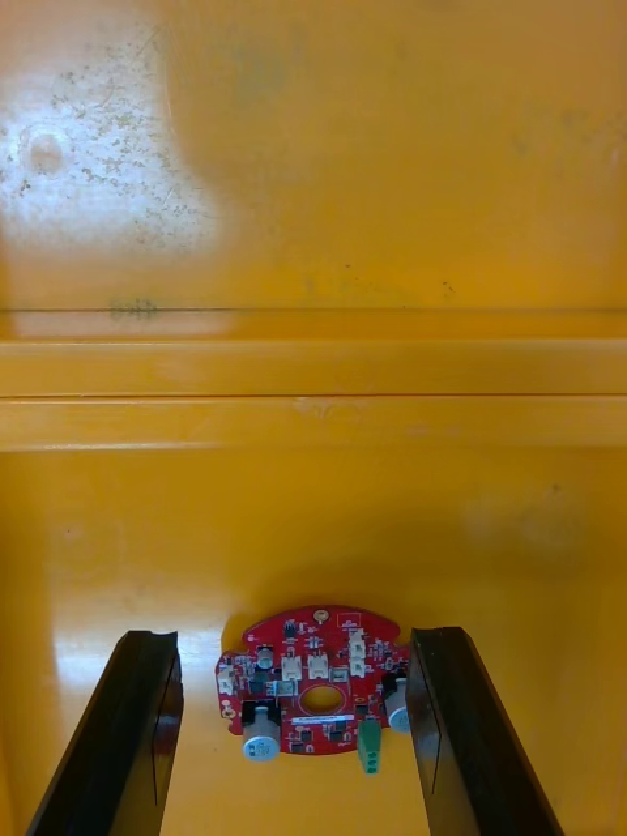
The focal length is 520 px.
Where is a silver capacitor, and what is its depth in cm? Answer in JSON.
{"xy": [260, 741], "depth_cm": 21.3}
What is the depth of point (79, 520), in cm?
21.2
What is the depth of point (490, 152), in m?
0.185
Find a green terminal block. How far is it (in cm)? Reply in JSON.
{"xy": [369, 736], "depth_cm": 22.9}
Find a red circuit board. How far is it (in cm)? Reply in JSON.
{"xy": [349, 651], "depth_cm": 21.5}
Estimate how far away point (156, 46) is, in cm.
17.4
